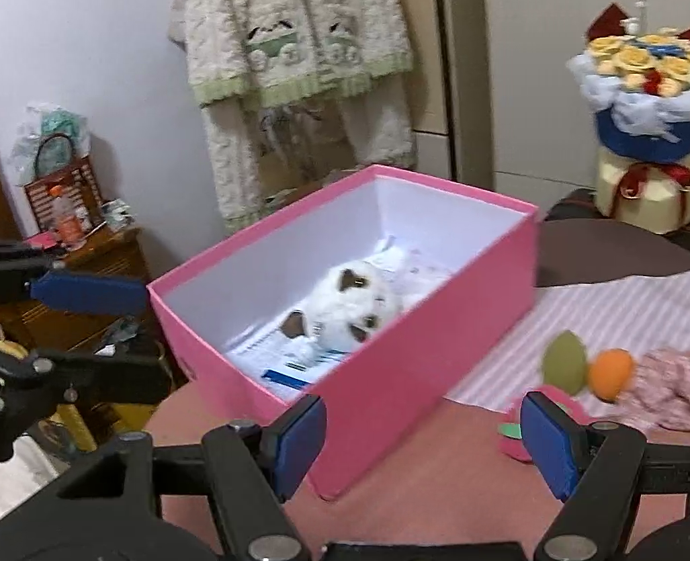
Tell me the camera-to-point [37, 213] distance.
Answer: It's 1.283 m away.
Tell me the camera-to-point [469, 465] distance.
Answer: It's 0.337 m away.
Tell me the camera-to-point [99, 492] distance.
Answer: It's 0.077 m away.
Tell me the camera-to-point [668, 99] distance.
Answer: It's 0.591 m away.
